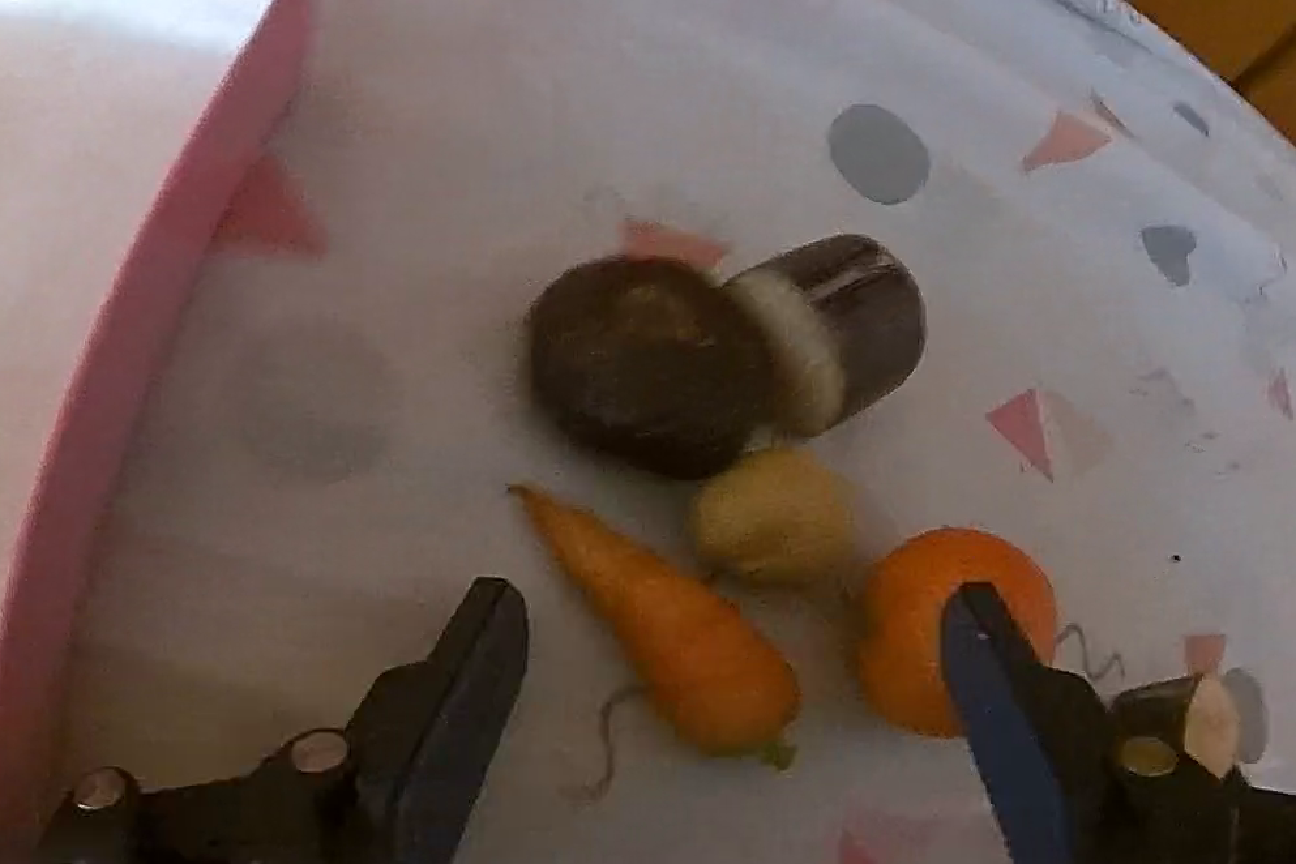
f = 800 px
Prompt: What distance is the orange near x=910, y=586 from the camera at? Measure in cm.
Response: It's 13.4 cm away.

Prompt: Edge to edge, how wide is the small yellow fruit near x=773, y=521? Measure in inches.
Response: It measures about 1.1 in.

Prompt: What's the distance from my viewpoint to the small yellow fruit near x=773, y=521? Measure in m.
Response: About 0.130 m.

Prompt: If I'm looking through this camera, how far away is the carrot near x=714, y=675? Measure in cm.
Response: 11.5 cm or so.

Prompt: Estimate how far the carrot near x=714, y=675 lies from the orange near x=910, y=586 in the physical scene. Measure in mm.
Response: Roughly 40 mm.

